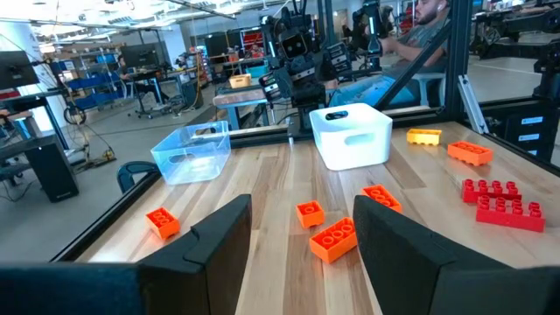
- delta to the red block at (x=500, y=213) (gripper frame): Right by 10 inches; down by 5 inches; forward by 8 inches
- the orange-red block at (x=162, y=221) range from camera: 17 inches
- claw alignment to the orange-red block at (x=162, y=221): Left by 8 inches; down by 7 inches
